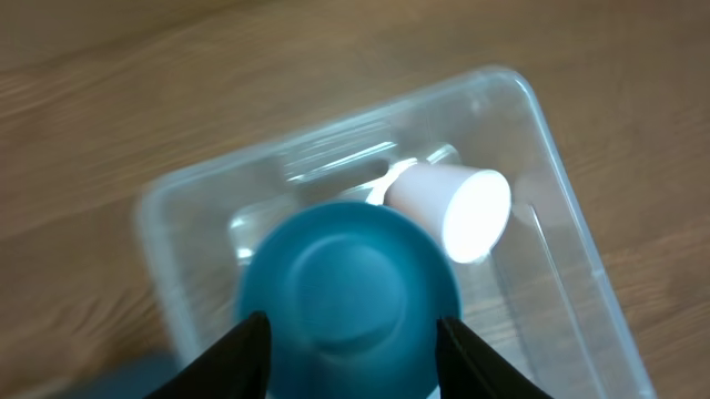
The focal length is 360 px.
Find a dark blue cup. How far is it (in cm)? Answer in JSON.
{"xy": [348, 280], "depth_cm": 33.3}
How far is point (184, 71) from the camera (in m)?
0.381
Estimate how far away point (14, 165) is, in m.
0.365
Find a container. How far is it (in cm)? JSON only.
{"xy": [540, 305], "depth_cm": 37.0}
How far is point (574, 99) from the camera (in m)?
0.393
